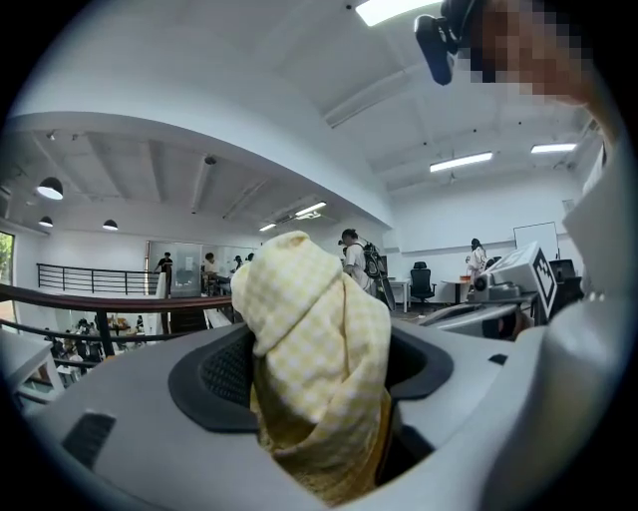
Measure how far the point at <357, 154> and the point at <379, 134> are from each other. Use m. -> Close to 0.53 m.
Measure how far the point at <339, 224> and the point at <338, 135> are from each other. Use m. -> Close to 2.97 m.
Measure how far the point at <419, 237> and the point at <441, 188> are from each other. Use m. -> Close to 1.35 m.
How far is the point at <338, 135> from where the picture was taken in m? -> Depth: 2.02 m.
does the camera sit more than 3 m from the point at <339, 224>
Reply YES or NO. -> YES
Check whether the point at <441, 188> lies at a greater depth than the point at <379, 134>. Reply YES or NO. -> YES
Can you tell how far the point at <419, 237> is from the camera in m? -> The depth is 3.32 m.
